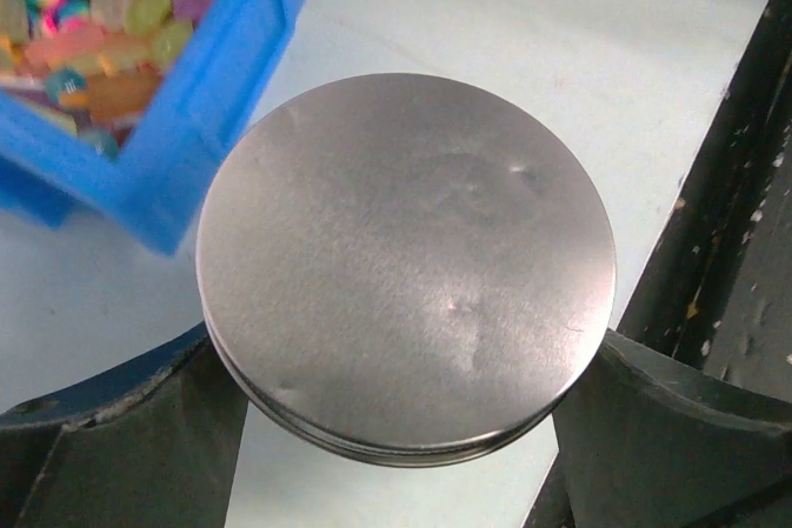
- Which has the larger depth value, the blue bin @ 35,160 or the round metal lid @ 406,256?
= blue bin
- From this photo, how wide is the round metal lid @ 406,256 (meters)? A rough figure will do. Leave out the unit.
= 0.08
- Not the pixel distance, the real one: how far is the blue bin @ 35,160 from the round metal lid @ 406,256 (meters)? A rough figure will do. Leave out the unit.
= 0.10
